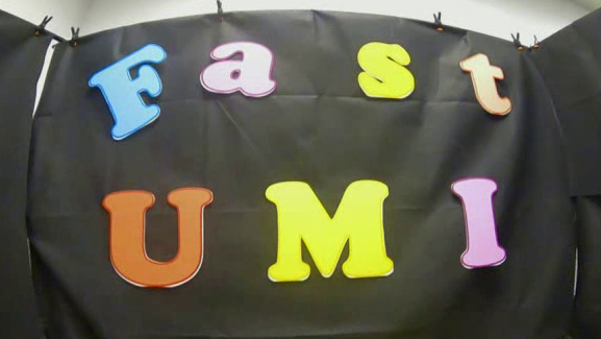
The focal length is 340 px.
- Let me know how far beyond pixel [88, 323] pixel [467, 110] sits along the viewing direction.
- about 9.7 inches
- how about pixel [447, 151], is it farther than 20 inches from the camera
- yes
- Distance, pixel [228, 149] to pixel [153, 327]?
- about 22.5 inches
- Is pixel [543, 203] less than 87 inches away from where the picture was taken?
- yes
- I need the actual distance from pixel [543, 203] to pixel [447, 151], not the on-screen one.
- about 16.3 inches
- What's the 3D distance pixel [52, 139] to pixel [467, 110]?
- about 50.6 inches
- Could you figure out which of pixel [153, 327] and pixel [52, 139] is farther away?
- pixel [52, 139]
